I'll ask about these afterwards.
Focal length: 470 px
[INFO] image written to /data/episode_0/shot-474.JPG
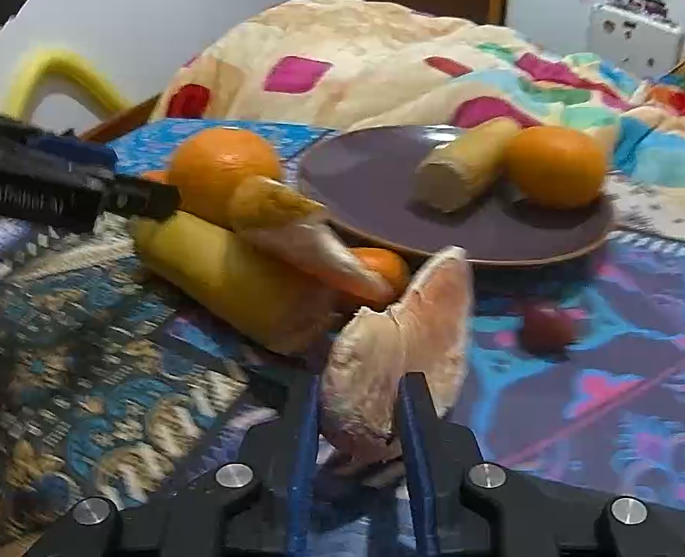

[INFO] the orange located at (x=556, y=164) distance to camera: 243 millimetres
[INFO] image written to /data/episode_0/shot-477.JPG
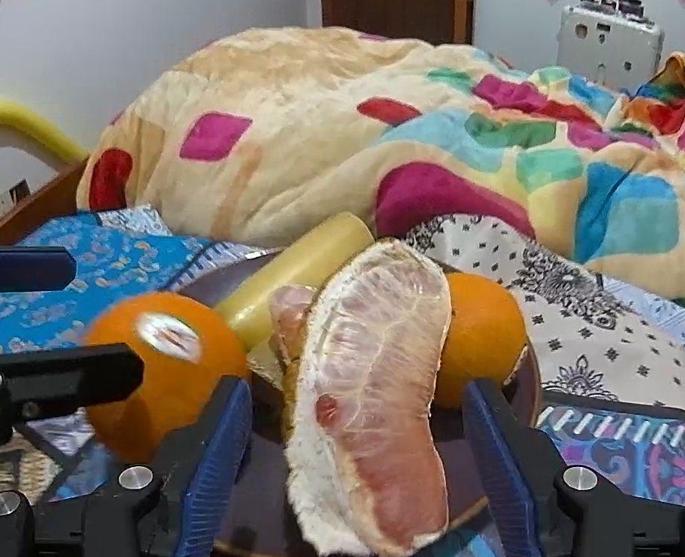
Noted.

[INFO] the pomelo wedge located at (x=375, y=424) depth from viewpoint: 137 millimetres
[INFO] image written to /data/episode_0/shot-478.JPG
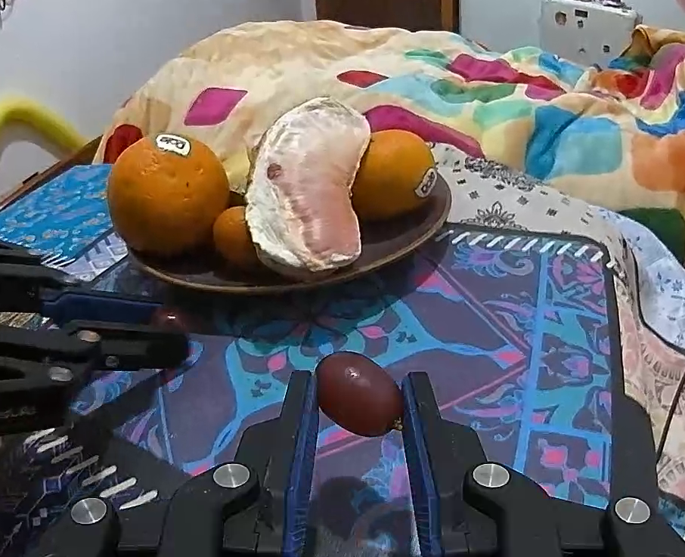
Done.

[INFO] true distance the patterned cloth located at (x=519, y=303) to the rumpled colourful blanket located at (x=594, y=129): 413 millimetres
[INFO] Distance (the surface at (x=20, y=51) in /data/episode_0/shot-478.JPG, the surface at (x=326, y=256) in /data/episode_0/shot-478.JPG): 1460 millimetres
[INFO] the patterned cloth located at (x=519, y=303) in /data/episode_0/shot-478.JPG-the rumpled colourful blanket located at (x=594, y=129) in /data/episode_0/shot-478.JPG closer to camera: the patterned cloth
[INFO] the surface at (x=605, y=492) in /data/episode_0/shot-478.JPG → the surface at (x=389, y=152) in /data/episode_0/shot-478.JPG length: 194 millimetres
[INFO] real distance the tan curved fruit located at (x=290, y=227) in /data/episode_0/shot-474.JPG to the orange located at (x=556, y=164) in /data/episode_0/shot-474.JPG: 175 millimetres
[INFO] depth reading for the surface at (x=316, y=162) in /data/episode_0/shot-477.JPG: 516 millimetres
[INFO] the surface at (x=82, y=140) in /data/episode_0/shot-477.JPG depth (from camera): 1313 millimetres
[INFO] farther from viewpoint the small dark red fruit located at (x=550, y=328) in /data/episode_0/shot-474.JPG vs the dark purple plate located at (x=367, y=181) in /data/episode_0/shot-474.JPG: the dark purple plate
